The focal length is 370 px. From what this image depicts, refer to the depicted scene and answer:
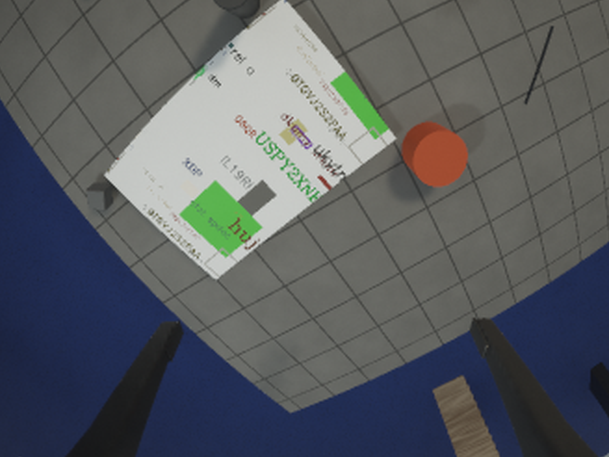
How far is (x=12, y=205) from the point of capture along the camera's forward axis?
935mm

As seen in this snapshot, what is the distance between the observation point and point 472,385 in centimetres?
141.2

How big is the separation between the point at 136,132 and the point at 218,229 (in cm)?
10.2

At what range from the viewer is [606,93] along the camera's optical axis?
9.80 inches

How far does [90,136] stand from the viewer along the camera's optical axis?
26.1 centimetres

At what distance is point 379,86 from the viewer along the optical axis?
25.3 cm

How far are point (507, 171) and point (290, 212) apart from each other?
0.635 ft

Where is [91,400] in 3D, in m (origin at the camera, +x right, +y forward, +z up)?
(-1.004, 1.387, -0.787)

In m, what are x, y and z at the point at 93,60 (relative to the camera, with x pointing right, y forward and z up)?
(-0.166, 0.232, 0.128)

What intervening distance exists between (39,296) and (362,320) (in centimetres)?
128.9

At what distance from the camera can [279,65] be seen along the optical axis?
0.235m

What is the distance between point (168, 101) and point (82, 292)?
3.663ft

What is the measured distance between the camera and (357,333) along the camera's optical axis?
0.366 meters

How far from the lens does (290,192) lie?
28.0 centimetres
